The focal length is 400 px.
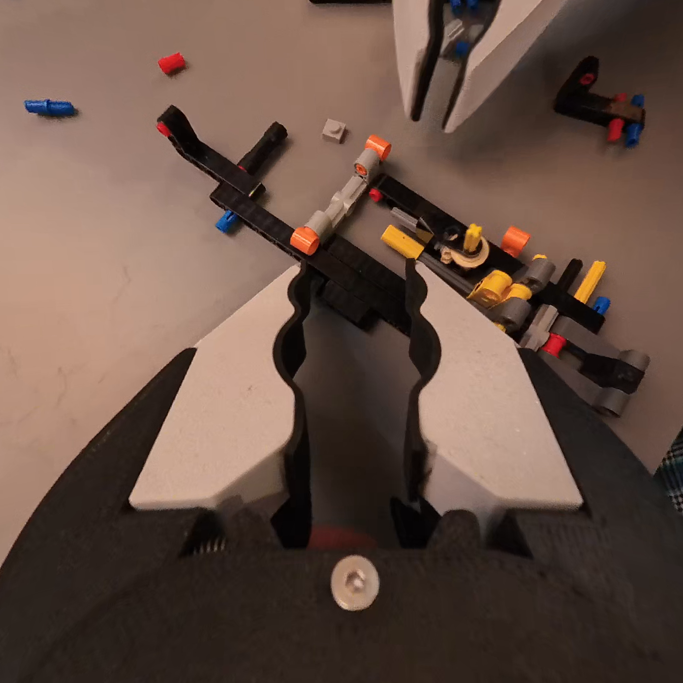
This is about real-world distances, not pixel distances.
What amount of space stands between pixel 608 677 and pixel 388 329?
0.116m

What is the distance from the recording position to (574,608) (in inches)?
1.92

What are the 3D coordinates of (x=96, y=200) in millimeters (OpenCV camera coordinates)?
(-96, -57, 156)

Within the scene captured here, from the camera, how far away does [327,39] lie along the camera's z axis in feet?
0.550

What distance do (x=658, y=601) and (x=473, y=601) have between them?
0.025 m

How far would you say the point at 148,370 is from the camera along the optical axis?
0.149m

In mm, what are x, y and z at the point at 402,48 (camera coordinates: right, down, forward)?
(21, -99, 123)

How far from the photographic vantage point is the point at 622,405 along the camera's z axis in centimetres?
13.8

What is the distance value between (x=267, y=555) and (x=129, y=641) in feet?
0.054

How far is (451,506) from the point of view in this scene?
2.80 inches

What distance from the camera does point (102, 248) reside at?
0.505 feet

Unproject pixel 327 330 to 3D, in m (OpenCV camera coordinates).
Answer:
(-0.005, -0.005, 0.152)

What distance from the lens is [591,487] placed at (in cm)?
6.5

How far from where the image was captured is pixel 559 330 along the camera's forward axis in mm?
145

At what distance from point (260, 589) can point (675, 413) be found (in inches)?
6.73

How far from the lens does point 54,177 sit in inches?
6.17
